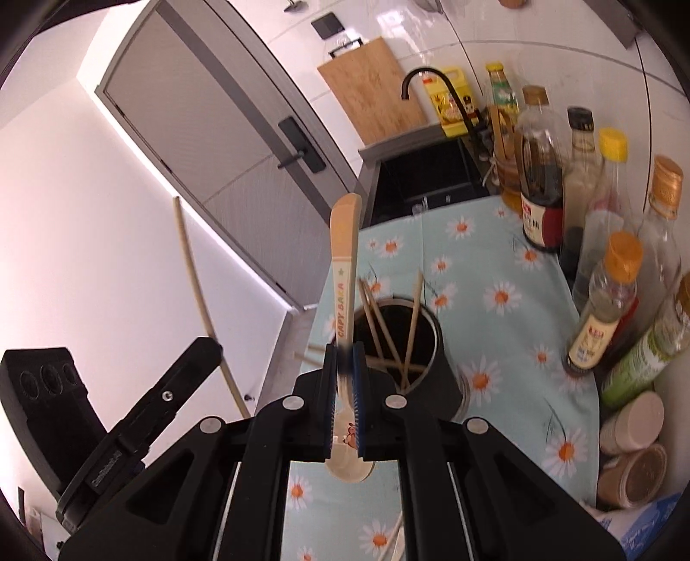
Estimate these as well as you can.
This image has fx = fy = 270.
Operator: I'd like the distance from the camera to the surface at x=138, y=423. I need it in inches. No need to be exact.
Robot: Its depth is about 3 inches.
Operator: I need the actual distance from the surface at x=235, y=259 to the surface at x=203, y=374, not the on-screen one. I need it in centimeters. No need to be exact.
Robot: Around 164 centimeters, point to point.
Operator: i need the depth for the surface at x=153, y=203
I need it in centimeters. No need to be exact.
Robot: That's 114 centimeters.
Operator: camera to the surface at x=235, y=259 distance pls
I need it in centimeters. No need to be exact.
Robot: It's roughly 162 centimeters from the lens.
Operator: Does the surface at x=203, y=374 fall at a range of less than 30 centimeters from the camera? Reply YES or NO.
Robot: YES.
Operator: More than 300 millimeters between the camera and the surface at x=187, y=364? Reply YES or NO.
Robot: NO.
